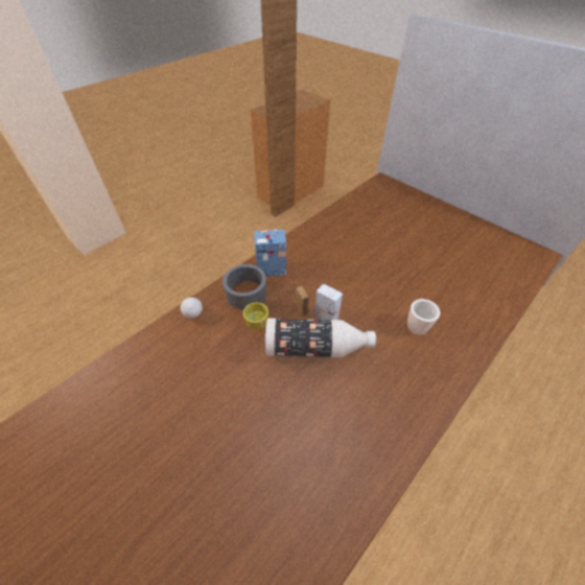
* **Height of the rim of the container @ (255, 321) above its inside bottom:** 2cm
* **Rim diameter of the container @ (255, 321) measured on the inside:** 5cm
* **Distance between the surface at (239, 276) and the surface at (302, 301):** 17cm
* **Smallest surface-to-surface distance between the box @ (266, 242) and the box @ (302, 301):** 9cm
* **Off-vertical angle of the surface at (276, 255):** 0°
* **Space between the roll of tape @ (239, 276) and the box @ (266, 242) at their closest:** 1cm
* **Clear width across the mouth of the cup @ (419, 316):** 5cm
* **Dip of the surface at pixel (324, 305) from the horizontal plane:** 90°
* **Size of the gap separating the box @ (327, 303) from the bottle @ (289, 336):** 2cm
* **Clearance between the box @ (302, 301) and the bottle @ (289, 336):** 4cm
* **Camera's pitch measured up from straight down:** 40°
